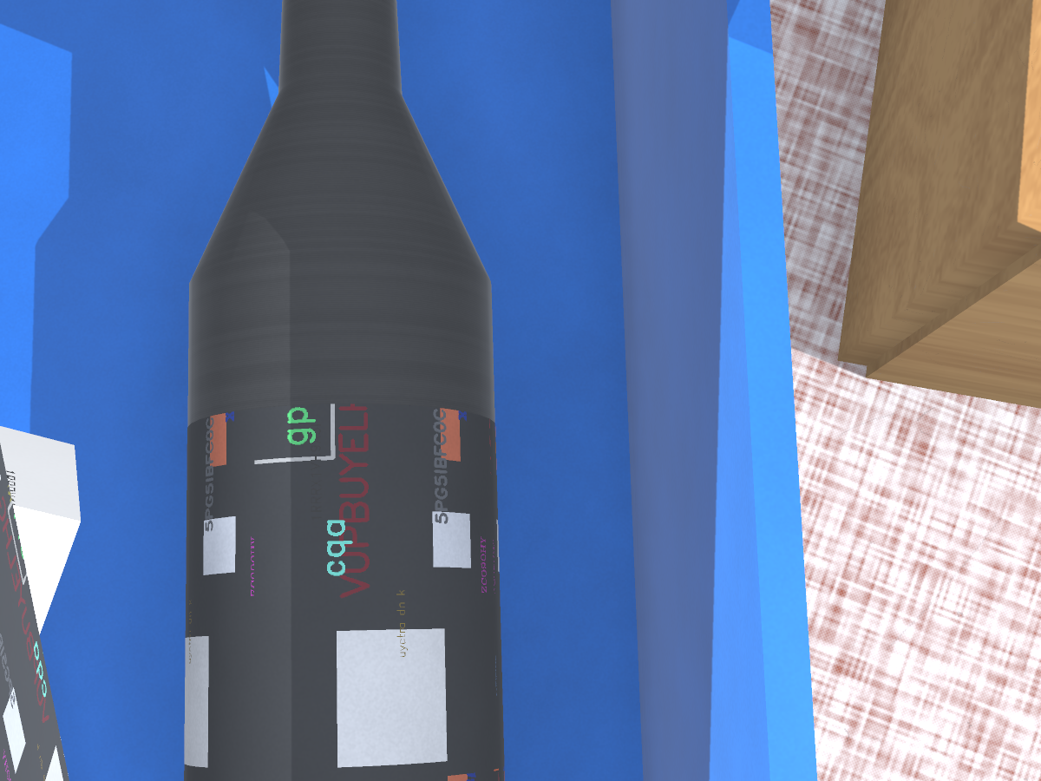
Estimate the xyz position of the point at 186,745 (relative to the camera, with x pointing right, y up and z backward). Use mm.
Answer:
(-77, -82, -351)

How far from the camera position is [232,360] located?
34.9 cm

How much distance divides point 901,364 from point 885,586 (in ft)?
0.205

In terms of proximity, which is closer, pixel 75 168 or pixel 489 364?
pixel 489 364

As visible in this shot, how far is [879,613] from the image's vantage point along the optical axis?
16.42 inches

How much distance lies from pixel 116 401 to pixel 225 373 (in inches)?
3.05

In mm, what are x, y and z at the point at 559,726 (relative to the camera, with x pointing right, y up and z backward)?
(11, -90, -405)

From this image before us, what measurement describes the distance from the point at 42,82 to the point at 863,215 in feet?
0.773

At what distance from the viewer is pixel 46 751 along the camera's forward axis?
0.775 feet

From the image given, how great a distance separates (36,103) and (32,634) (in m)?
0.234

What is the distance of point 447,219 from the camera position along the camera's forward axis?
37.0cm

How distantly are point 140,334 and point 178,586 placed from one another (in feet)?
0.230

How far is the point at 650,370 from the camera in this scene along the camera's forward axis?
1.224 feet

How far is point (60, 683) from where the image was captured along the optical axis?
401mm

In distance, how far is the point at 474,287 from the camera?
36.7 centimetres

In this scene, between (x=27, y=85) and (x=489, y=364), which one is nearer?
(x=489, y=364)

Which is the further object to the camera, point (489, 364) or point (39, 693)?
point (489, 364)

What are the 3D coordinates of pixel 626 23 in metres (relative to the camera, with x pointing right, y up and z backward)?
(0.028, 0.098, -0.405)

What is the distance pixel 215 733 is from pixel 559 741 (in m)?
0.104

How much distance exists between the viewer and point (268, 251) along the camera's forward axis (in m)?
0.349

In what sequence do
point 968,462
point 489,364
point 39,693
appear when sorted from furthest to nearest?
point 968,462 > point 489,364 > point 39,693

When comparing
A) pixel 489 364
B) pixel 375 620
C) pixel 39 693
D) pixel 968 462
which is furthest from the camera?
pixel 968 462

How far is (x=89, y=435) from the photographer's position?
413mm
